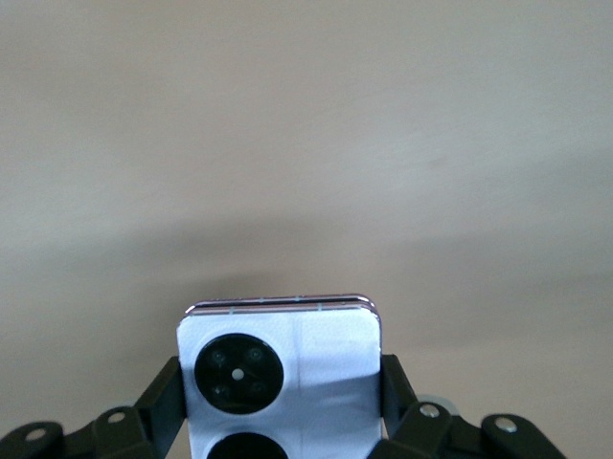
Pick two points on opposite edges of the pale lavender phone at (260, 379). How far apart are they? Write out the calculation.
Actual size ~ 6.9 cm
Endpoints: (184, 382), (378, 375)
Apparent size = sqrt((378 - 184)**2 + (382 - 375)**2) = 194 px
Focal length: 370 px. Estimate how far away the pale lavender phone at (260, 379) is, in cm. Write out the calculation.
Depth = focal length * actual size / apparent size = 370 * 6.9 / 194 = 13.2 cm
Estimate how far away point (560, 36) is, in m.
0.290
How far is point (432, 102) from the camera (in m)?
0.295
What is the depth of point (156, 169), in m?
0.300
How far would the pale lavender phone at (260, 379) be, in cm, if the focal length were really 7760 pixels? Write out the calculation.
Depth = focal length * actual size / apparent size = 7760 * 6.9 / 194 = 276.0 cm
